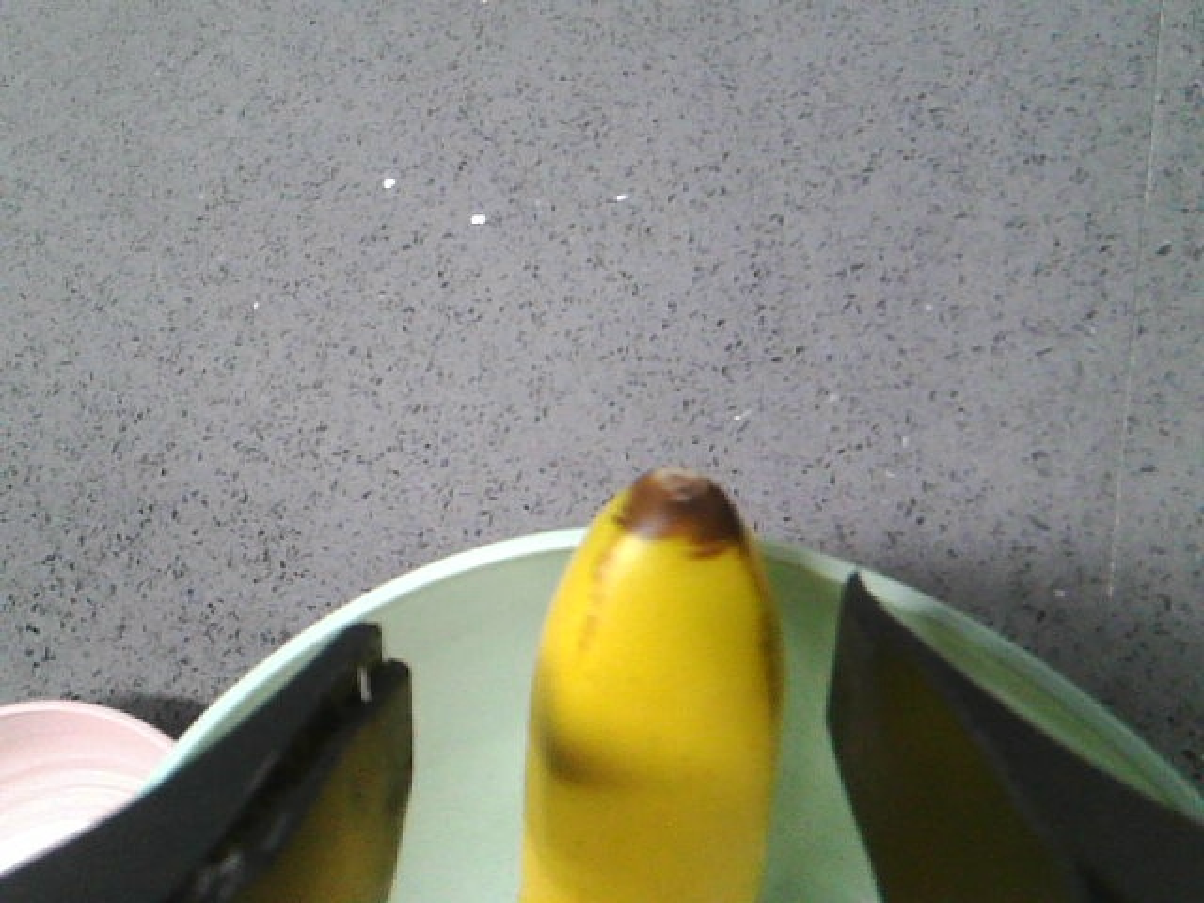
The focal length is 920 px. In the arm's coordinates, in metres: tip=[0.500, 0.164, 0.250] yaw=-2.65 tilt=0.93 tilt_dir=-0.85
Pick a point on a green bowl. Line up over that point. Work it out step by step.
Green bowl: at (461, 616)
Spot straight below the gripper: (636, 698)
Gap right in the picture ≈ -0.041 m
Gap up in the picture ≈ 0.025 m
Picture right, in the arm's axes = (cos(yaw), sin(yaw)) = (cos(-2.65), sin(-2.65)) = (-0.882, -0.472)
Picture up, in the arm's axes = (-sin(yaw), cos(yaw)) = (0.472, -0.882)
Move = gap right × picture right + gap up × picture up = -0.041 × (-0.882, -0.472) + 0.025 × (0.472, -0.882) = (0.048, -0.003) m
Target = tip + move = (0.500, 0.164) + (0.048, -0.003) = (0.548, 0.161) m
Length of the move = √(0.048² + (-0.003)²) = 0.048 m
Lined up before the move (within 0.02 m)? 0.048 ≥ 0.02, so no
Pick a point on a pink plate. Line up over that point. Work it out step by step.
Pink plate: at (78, 760)
Spot straight below the gripper: (636, 698)
Gap right in the picture ≈ -0.194 m
Gap up in the picture ≈ 0.026 m, ignoring height (the point only appears below the landing spot because of the viewpoint)
Picture right, in the arm's axes = (cos(yaw), sin(yaw)) = (cos(-2.65), sin(-2.65)) = (-0.882, -0.472)
Picture up, in the arm's axes = (-sin(yaw), cos(yaw)) = (0.472, -0.882)
Move = gap right × picture right + gap up × picture up = -0.194 × (-0.882, -0.472) + 0.026 × (0.472, -0.882) = (0.183, 0.069) m
Target = tip + move = (0.500, 0.164) + (0.183, 0.069) = (0.683, 0.233) m
Length of the move = √(0.183² + 0.069²) = 0.196 m
Lined up before the move (within 0.02 m)? 0.196 ≥ 0.02, so no
